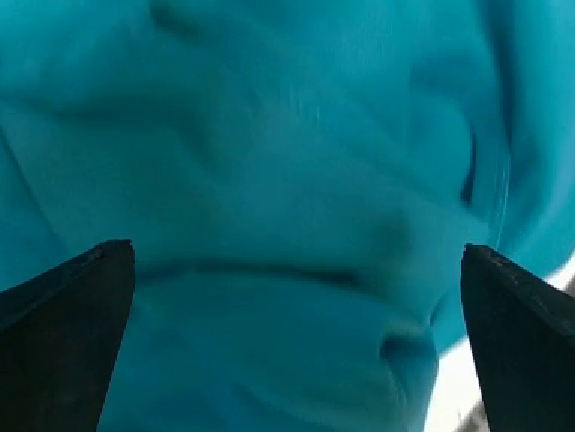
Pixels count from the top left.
Roughly how far is the spot at x=574, y=321 from the spot at x=199, y=66 in the actual scene?
=> 0.122 m
Tell me how far it is between the spot at x=406, y=90 and the spot at x=122, y=414.
=> 0.145 m
i need the depth for the spot at x=406, y=90
=> 0.201 m
